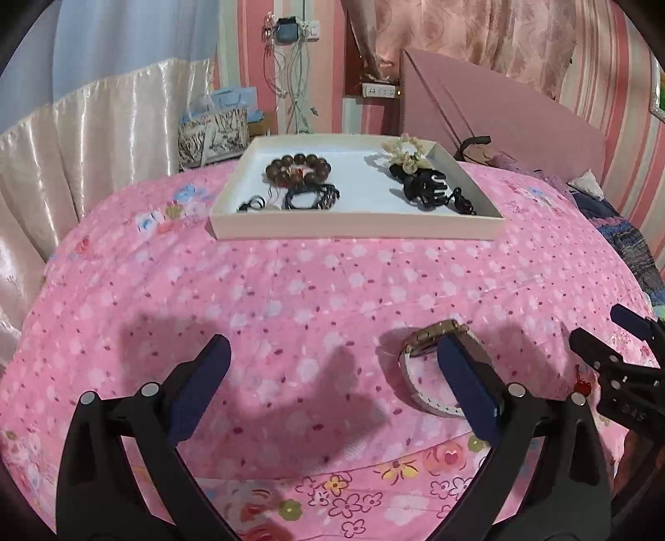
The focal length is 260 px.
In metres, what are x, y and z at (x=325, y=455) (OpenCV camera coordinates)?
(-0.004, 0.115, 0.125)

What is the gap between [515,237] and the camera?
0.904 ft

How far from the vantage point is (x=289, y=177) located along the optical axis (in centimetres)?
32.2

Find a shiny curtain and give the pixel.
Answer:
[83, 137]

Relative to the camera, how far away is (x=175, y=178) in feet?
1.221

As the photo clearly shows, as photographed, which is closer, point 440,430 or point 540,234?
point 440,430

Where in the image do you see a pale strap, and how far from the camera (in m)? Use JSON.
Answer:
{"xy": [428, 375], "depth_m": 0.163}

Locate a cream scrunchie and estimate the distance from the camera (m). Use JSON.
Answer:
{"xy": [405, 151], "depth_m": 0.367}

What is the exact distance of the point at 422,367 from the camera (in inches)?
6.58

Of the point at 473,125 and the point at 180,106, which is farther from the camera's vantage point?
the point at 473,125

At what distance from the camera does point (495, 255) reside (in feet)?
0.837

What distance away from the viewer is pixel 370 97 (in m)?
0.966

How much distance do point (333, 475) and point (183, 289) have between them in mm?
197

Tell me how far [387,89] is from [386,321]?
1094 mm

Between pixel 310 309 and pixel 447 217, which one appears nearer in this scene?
pixel 310 309

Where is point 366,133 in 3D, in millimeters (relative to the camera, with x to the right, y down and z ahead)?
(164, -622, 1096)

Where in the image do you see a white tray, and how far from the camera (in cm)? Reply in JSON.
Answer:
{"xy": [353, 227], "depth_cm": 25.6}

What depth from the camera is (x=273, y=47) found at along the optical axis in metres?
0.754

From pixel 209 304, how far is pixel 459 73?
128.2 centimetres

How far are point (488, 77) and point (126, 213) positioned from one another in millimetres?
1457

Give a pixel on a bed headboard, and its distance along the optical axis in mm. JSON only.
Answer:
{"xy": [499, 104], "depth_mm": 889}

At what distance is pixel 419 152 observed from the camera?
354 millimetres

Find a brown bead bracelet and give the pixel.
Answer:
(297,169)
